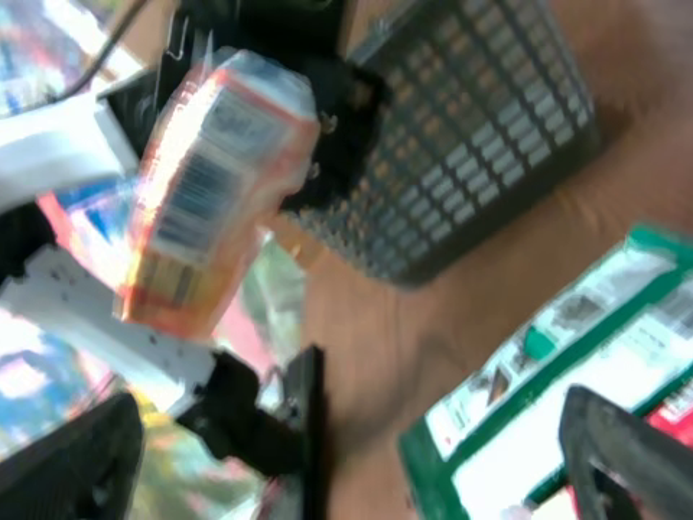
**what's the side-to-side gap from the fingers to the green pack at 659,308**
23.0 cm to the right

**How far is the green pack at 659,308 beyond where the jaws currently end, along the gripper axis?**
22.3 cm

